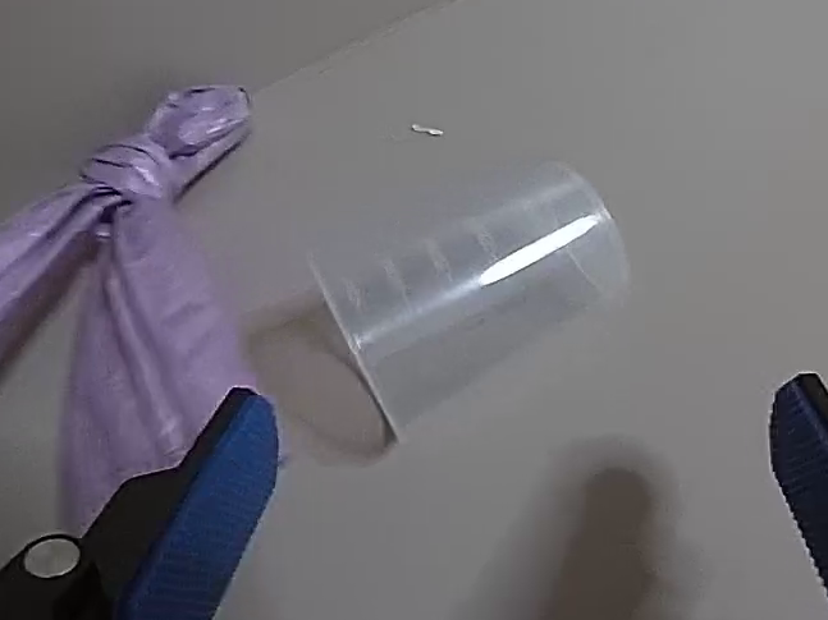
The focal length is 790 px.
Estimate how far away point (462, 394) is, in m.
0.166
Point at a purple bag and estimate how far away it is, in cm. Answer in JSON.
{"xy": [155, 367], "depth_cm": 16.9}
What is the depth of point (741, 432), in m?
0.145
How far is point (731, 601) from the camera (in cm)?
12.3
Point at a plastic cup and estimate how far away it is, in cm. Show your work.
Pixel: (469, 303)
Endpoints: (349, 346), (606, 211)
Size in the image = sqrt((606 - 349)^2 + (346 - 211)^2) = 290 px
Real size: about 6.8 cm
Distance from the camera = focal length * real size / size in the image = 790 * 6.8 / 290 = 18.5 cm
